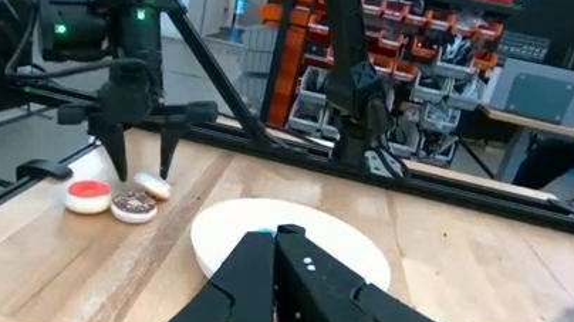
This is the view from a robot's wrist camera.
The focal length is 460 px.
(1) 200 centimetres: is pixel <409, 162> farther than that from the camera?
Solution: no
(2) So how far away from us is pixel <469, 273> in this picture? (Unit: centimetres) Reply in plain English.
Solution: Along the camera's viewing axis, pixel <469, 273> is 54.0 centimetres out.
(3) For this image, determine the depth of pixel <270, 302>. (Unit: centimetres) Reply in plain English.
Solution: From the viewpoint of this photo, pixel <270, 302> is 6.8 centimetres away.
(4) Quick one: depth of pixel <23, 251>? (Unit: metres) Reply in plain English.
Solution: The range from the camera to pixel <23, 251> is 0.378 metres.
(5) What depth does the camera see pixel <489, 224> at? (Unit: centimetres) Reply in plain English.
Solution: From where the picture was taken, pixel <489, 224> is about 68.6 centimetres away.
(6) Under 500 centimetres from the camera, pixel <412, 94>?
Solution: yes
